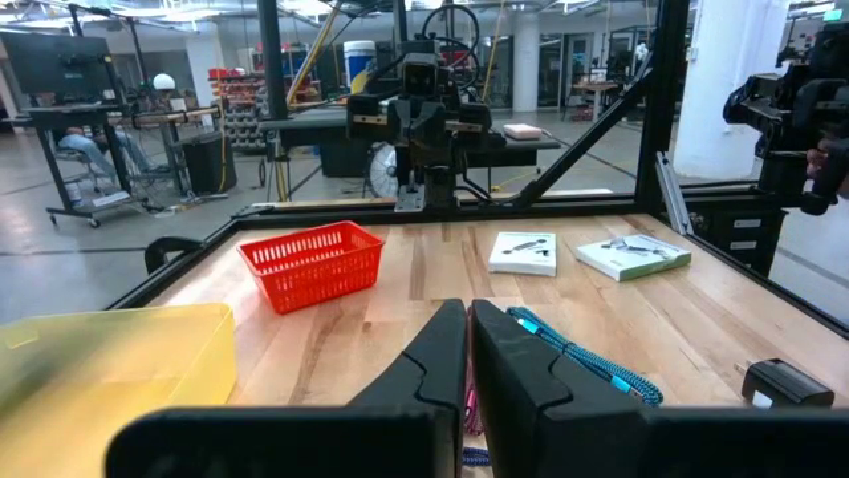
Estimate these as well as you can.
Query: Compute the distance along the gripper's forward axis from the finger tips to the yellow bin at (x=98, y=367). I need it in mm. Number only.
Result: 222
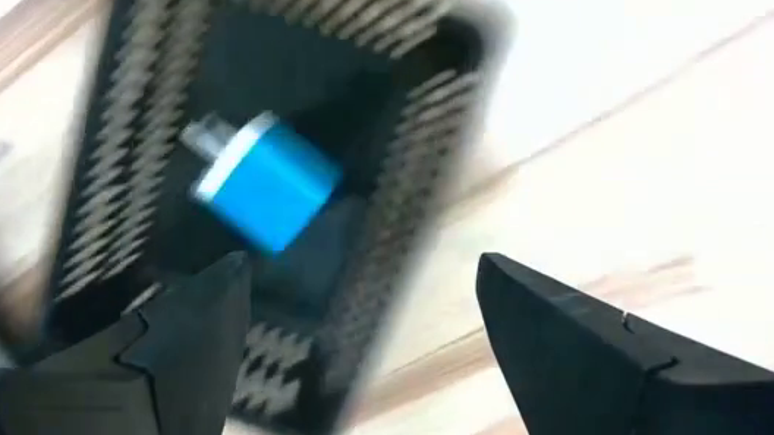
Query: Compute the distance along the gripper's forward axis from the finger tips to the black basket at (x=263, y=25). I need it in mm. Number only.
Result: 95
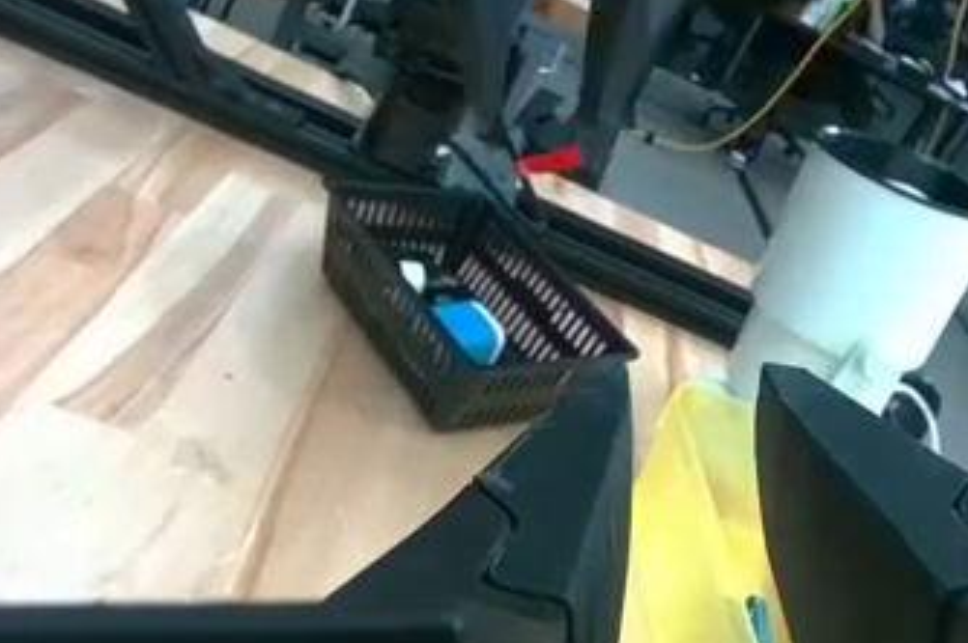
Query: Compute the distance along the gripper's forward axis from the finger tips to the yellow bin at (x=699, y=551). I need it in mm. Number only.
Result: 210
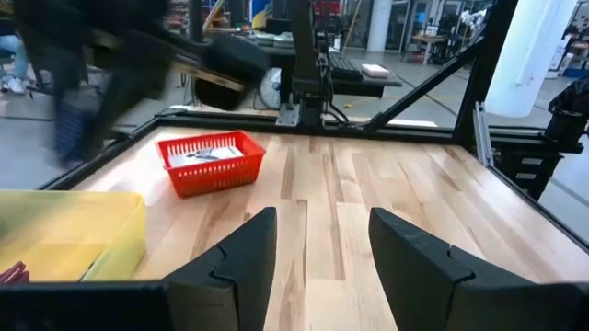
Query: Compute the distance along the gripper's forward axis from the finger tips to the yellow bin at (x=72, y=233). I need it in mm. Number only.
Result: 200
